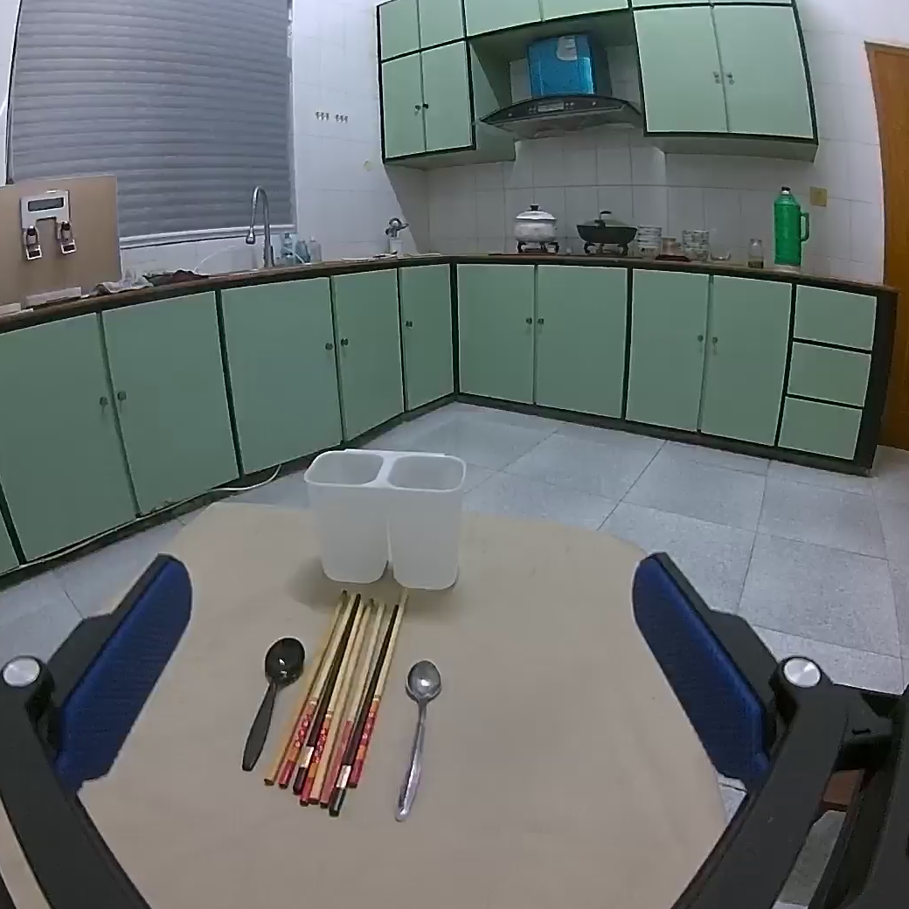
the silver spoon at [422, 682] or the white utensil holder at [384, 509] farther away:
the white utensil holder
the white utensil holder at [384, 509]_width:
139mm
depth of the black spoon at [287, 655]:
416mm
